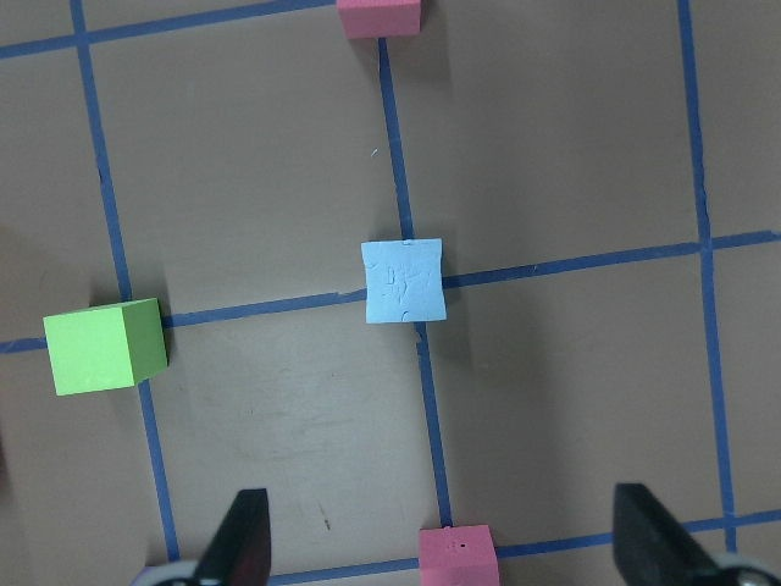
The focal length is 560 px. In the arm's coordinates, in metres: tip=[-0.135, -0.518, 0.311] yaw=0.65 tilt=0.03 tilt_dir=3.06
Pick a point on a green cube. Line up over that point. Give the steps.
Green cube: at (110, 347)
Going straight down, the gripper lands at: (418, 332)
Gap right in the picture: about -0.235 m
Gap up in the picture: about -0.001 m
Picture right, in the arm's axes = (cos(yaw), sin(yaw)) = (cos(0.65), sin(0.65)) = (0.796, 0.605)
Picture up, in the arm's axes = (-sin(yaw), cos(yaw)) = (-0.605, 0.796)
Move = gap right * picture right + gap up * picture up = -0.235 * (0.796, 0.605) + (-0.001) * (-0.605, 0.796) = (-0.186, -0.143) m
Goal = tip + move = (-0.135, -0.518) + (-0.186, -0.143) = (-0.321, -0.661) m
Length of the move = sqrt((-0.186)^2 + (-0.143)^2) = 0.235 m
Already lined up (within 0.02 m)? 0.235 >= 0.02, so no
